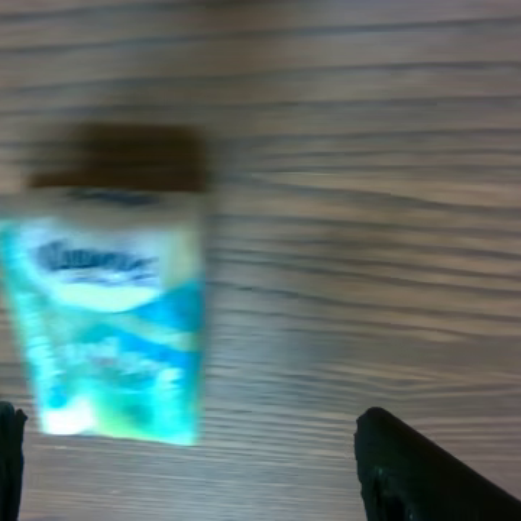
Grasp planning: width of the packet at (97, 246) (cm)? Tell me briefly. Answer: roughly 5.0 cm
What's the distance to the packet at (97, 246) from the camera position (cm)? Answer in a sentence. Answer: The depth is 11.1 cm.
